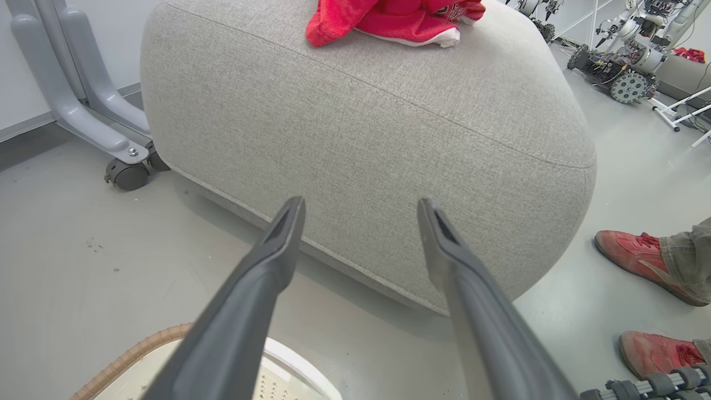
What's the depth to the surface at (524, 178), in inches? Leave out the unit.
9.5
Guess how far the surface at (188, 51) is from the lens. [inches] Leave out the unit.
11.3
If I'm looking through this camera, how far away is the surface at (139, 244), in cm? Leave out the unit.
42.6
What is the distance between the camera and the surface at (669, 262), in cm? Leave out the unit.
61.9
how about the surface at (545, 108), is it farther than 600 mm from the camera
No
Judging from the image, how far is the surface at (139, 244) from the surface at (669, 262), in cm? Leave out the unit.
107.2
